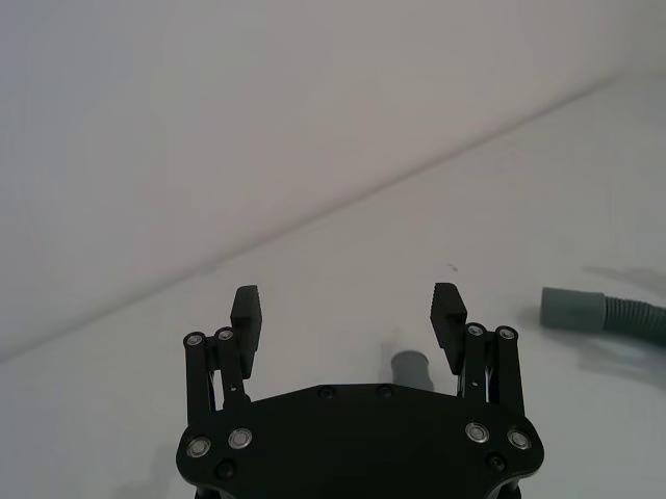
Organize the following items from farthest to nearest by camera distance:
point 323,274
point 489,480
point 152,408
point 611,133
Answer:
point 611,133
point 323,274
point 152,408
point 489,480

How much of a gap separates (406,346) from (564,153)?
0.404m

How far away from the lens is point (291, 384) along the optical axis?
27.0cm

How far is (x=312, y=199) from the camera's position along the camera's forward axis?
0.423m

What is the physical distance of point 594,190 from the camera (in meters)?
0.453

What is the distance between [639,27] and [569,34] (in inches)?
7.85

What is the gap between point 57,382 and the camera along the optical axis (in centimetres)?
28.1

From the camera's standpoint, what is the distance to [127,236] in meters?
0.322

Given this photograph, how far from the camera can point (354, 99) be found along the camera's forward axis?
399 mm

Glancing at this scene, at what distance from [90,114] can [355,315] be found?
9.18 inches

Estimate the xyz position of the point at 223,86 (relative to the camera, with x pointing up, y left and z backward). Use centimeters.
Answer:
(12.8, 8.4, -31.6)

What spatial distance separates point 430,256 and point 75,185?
0.288 metres

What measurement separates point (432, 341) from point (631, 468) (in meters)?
0.127

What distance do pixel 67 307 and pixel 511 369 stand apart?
32.1 centimetres

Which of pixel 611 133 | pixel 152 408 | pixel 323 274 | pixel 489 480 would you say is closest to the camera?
pixel 489 480

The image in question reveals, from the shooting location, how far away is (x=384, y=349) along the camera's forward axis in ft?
0.950

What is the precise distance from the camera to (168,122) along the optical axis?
0.303m

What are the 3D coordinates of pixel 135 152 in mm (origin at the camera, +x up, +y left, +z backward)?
(73, 144, -299)

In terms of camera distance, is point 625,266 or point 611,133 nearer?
point 625,266

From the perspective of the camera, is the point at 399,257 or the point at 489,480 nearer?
the point at 489,480

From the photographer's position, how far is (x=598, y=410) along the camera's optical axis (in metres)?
0.244

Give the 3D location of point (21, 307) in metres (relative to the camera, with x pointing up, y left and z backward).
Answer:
(-0.041, 0.227, -0.296)

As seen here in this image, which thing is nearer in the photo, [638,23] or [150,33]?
[150,33]
